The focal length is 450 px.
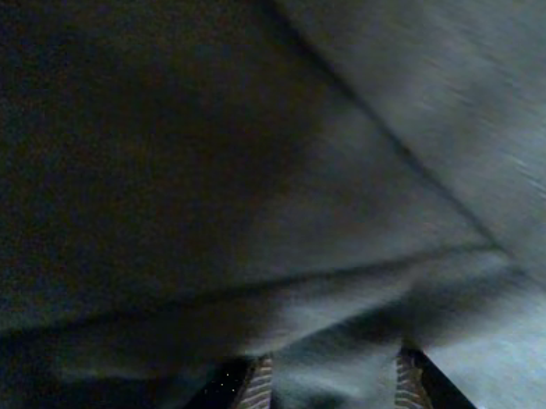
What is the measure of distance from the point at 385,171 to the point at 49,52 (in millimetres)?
51

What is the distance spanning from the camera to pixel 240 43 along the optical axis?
2.49 inches

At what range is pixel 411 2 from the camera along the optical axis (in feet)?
0.20

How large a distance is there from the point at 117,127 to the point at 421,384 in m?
0.06

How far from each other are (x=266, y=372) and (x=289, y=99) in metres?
0.06

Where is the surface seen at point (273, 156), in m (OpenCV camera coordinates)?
(0.000, -0.008, 0.072)

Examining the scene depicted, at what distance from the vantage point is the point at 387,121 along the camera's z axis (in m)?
0.07

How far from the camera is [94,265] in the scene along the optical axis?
0.270 feet

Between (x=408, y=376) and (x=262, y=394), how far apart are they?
0.03m

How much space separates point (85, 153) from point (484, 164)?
63 millimetres

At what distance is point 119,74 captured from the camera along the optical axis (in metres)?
0.07

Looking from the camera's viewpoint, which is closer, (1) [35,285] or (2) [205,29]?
(2) [205,29]

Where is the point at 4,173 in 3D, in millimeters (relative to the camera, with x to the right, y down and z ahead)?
(-40, -5, 74)

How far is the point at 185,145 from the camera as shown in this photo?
0.233 feet

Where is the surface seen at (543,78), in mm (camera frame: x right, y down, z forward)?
(42, -19, 64)

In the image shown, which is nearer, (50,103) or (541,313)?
(50,103)

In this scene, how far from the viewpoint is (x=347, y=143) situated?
7.1 centimetres

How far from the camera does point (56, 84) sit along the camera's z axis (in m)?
0.07

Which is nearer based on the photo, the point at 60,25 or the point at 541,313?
the point at 60,25

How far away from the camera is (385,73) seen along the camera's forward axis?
0.06 meters
